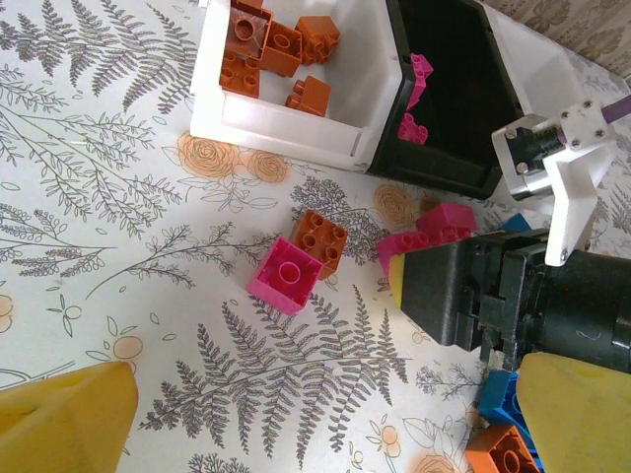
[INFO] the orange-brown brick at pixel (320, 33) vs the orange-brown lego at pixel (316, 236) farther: the orange-brown brick
